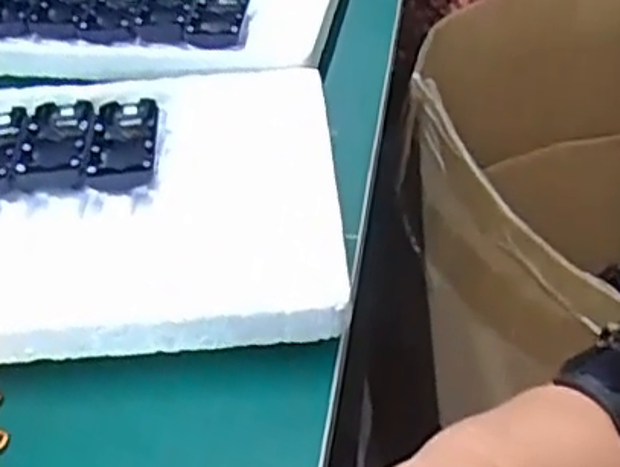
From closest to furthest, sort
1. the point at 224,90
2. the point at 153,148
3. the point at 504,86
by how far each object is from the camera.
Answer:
the point at 153,148 < the point at 224,90 < the point at 504,86

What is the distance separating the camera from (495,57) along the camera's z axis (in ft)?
3.221

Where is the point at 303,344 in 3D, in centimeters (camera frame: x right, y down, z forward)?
(-0.3, 5.7, 44.4)

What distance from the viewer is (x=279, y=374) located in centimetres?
43.6

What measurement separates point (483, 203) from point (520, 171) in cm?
43.5

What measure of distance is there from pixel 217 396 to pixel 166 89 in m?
0.257

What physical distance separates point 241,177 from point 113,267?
123 mm

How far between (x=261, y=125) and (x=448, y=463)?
1.172 ft

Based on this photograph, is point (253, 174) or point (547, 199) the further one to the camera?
point (547, 199)

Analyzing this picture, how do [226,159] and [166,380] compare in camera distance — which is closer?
[166,380]

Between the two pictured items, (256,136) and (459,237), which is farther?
(459,237)

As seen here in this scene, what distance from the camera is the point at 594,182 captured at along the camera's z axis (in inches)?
43.05

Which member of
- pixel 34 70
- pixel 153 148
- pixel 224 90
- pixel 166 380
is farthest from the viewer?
pixel 34 70

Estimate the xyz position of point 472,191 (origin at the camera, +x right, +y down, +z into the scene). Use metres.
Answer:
(0.126, -0.032, 0.673)

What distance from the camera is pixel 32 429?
41.8 cm

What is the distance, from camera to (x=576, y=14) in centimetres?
94.2

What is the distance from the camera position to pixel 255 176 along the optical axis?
0.625 meters

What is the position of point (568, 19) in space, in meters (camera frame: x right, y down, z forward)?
(0.282, -0.234, 0.951)

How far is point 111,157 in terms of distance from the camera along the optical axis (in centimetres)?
54.9

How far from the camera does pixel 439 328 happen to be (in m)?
0.724

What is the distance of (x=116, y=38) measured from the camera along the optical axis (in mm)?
671

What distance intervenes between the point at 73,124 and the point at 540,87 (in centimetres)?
64.2

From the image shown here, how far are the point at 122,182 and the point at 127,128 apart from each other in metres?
0.067
